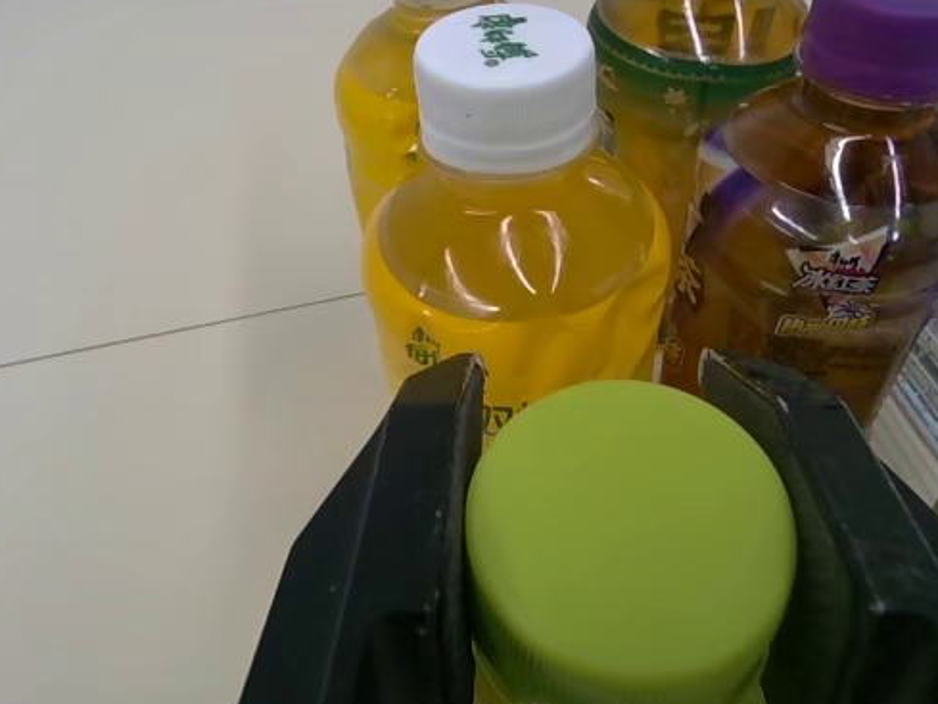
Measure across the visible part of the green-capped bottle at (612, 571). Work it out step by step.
Physical size: about 2.8 cm
Edge pixels: (470, 571), (795, 571)
Size in the image = 795 - 470 = 325 px
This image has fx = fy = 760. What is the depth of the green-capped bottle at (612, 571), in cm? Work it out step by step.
Depth = focal length * physical size / size in the image = 760 * 2.8 / 325 = 6.5 cm
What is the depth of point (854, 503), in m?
0.065
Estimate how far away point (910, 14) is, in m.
0.127
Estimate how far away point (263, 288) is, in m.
0.306
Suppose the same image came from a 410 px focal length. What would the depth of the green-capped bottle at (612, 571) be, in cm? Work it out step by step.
Depth = focal length * physical size / size in the image = 410 * 2.8 / 325 = 3.5 cm
